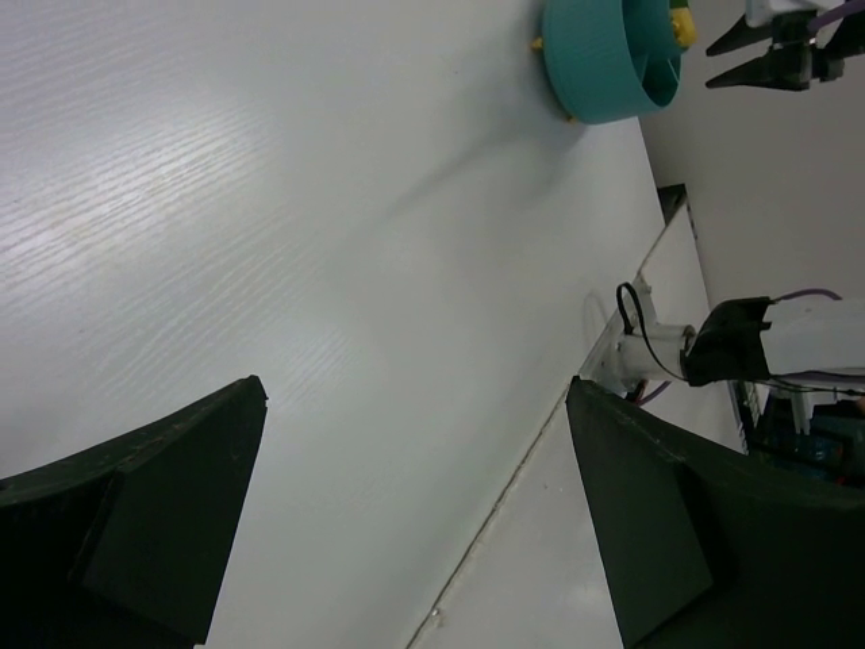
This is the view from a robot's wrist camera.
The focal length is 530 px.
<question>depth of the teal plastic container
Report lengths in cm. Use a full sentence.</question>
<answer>The estimated depth of the teal plastic container from the camera is 46.8cm.</answer>
